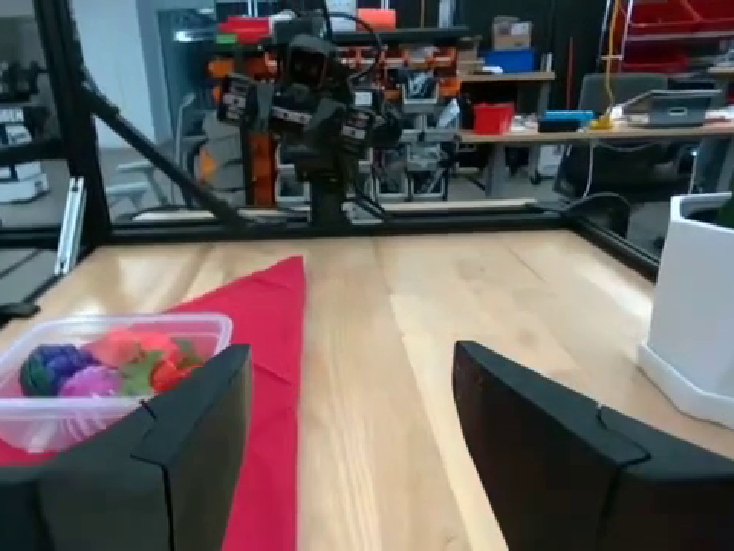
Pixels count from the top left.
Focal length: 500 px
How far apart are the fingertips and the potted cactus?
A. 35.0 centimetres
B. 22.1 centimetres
A
